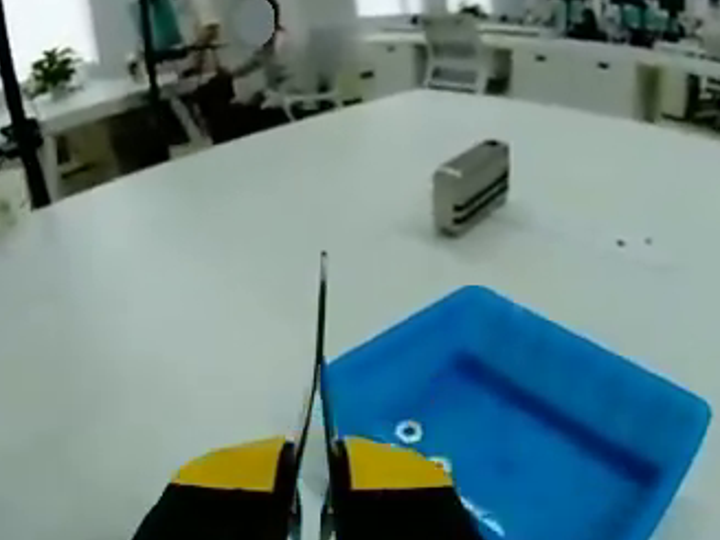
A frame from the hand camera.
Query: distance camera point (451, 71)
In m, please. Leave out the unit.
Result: 2.76
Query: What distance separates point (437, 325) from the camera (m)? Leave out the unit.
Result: 0.27
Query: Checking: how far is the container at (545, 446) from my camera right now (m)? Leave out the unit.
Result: 0.23
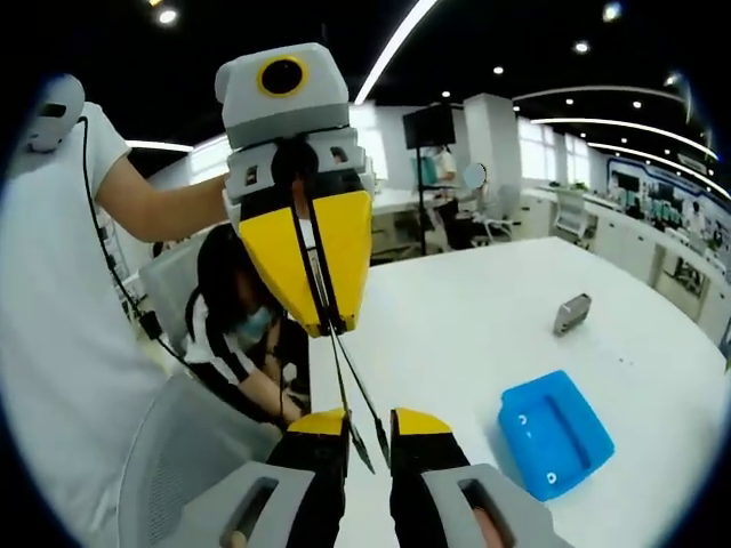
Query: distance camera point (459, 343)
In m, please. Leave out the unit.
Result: 0.44
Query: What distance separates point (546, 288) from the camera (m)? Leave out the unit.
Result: 0.55
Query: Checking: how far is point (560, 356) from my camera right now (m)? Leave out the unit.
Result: 0.34
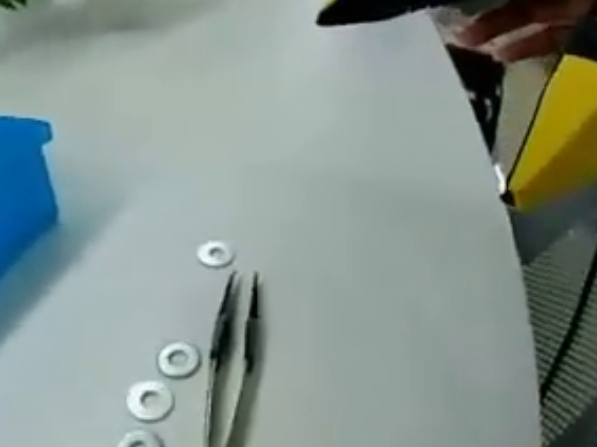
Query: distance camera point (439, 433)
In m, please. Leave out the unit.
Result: 0.14
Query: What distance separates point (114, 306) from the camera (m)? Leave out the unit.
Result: 0.17
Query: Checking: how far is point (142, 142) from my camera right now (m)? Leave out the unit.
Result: 0.27
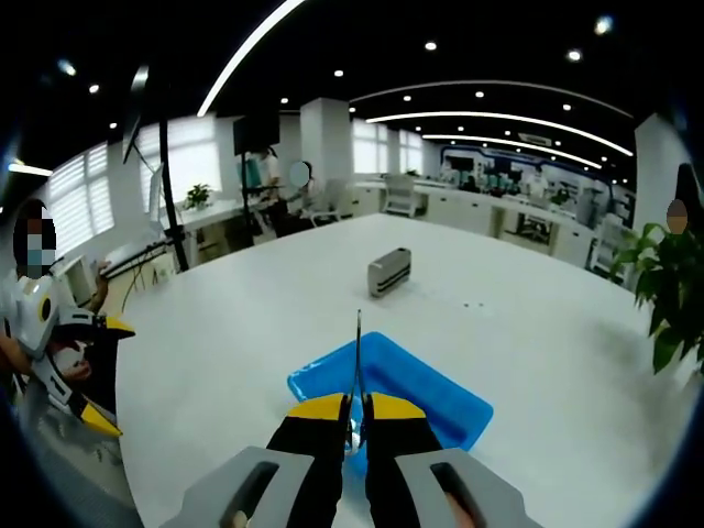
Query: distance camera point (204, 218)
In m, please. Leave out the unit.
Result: 1.70
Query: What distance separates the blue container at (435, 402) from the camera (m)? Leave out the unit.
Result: 0.21
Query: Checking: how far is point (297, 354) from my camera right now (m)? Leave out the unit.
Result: 0.31
